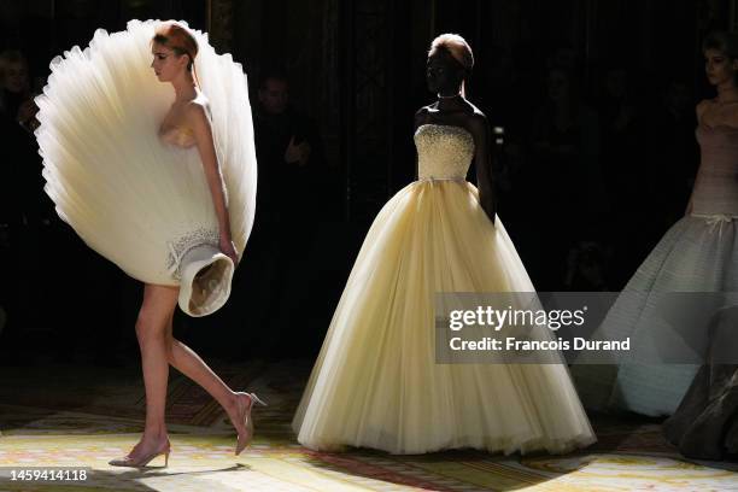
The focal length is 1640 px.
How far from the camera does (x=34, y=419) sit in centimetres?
788

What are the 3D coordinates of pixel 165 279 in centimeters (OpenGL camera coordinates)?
(-77, -13, -627)

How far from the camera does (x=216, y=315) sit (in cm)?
1040

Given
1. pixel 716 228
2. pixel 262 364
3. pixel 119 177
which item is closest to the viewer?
pixel 119 177

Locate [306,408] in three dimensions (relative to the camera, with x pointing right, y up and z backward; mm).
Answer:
(-274, -716, -7250)

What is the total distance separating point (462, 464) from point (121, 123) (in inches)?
76.6

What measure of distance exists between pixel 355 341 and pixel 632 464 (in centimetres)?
127

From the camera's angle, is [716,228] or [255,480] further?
[716,228]

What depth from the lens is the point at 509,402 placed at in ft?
22.3

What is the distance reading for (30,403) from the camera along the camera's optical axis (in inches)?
332

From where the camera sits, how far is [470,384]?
6797mm

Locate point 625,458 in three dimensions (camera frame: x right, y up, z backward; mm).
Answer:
(1097, -911, -7035)

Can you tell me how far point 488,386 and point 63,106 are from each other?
207cm

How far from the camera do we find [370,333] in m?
6.93

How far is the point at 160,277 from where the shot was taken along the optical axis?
20.6 ft

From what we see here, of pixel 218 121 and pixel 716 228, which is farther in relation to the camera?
pixel 716 228

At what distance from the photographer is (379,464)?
6.64m

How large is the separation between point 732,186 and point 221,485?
11.1ft

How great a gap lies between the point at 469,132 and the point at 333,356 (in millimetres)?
1163

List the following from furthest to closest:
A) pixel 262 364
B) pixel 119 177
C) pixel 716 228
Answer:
pixel 262 364
pixel 716 228
pixel 119 177

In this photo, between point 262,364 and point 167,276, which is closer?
point 167,276

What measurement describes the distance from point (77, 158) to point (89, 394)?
2.81 metres

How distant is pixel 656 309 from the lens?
328 inches
